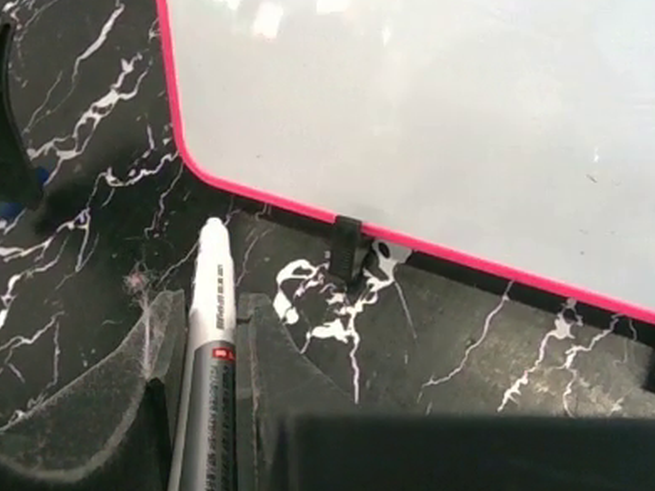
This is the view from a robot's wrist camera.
Relative to the camera, point <347, 27> sits at a depth of 31 cm.
In camera coordinates, point <322, 284> has a depth of 39 cm.
The distance of point <493, 346> from point <220, 96> is about 18 cm.
Comparing how far point <558, 79> and point <220, 96> are from the camera, the farther is point <220, 96>.
Along the camera's viewing axis, point <493, 346> is 35 cm out.
Going straight from point <143, 359> to point <558, 79> covers 22 cm.
The estimated depth of point <143, 359> from the camera is 10 cm.
